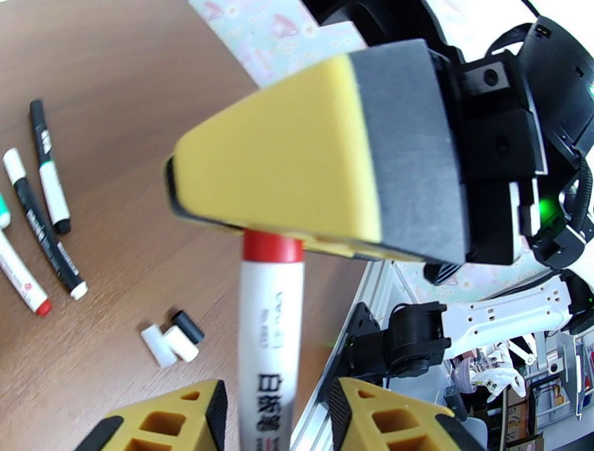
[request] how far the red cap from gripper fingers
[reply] 5.2 cm
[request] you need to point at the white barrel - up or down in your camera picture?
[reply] up
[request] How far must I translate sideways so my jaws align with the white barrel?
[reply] left: 0.6 cm
